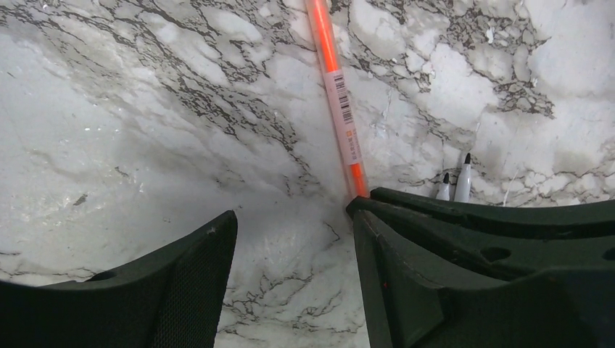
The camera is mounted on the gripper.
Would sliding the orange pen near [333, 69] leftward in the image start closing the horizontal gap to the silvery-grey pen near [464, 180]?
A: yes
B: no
B
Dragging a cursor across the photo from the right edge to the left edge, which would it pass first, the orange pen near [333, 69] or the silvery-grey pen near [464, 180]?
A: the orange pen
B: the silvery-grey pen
B
